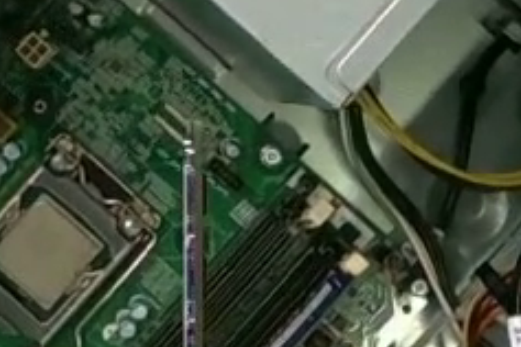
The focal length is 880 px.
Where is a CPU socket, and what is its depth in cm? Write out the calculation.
Pixel: (71, 233)
Edges: (1, 314), (117, 179)
Size in pixels = sqrt((117 - 1)^2 + (314 - 179)^2) = 178 px
Actual size: about 6.5 cm
Distance = focal length * actual size / size in pixels = 880 * 6.5 / 178 = 32.1 cm
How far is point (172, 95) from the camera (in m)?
0.325
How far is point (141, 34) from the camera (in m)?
0.326
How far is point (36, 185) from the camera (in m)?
0.320
